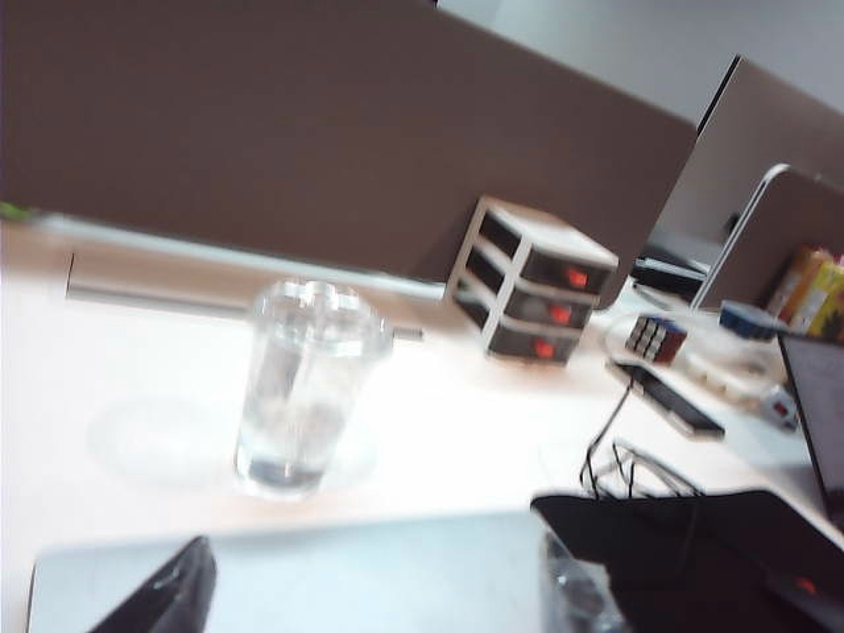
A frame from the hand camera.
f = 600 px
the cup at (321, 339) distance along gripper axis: 246 mm
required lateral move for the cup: left
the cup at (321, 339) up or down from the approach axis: down
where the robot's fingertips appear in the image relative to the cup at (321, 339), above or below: below
